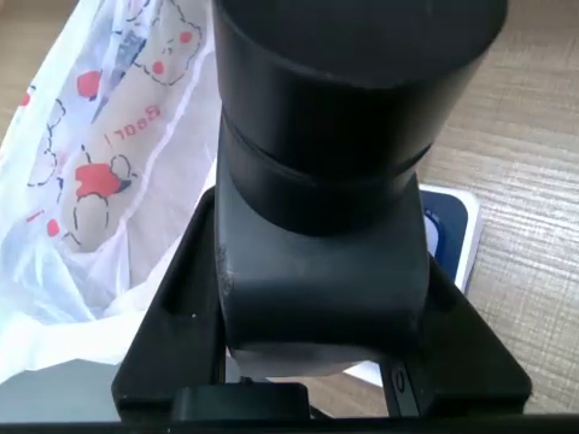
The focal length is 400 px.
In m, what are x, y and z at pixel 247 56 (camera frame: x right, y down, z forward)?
(-0.005, -0.019, 0.045)

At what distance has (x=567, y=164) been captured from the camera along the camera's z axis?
25.4 cm

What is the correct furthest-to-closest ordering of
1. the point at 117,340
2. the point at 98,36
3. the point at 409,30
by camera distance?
the point at 98,36 > the point at 117,340 > the point at 409,30

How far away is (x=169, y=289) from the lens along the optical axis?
85 millimetres

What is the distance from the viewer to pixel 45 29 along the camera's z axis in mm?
519

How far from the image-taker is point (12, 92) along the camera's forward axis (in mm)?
514

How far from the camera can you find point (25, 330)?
21.3 cm

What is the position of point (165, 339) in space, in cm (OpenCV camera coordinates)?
(-2.4, 2.4, 7.6)

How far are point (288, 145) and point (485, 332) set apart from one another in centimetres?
6.0

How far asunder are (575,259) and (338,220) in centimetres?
23.6

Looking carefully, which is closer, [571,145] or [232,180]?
[232,180]

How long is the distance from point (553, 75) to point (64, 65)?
348 millimetres

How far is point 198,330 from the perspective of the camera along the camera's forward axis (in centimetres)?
7.8

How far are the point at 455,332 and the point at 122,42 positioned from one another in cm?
34.4

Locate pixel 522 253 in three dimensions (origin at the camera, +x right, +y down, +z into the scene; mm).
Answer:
(142, 22, 253)

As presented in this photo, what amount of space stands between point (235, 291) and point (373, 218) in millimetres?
28

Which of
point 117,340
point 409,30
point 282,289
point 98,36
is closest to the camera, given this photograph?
point 409,30

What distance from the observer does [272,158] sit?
5.7 centimetres

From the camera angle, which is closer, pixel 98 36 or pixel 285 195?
pixel 285 195

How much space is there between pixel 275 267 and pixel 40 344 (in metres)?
0.20

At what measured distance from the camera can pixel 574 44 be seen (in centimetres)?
26.8

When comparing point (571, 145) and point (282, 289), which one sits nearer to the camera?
point (282, 289)

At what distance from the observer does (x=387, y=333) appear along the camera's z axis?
7.5cm
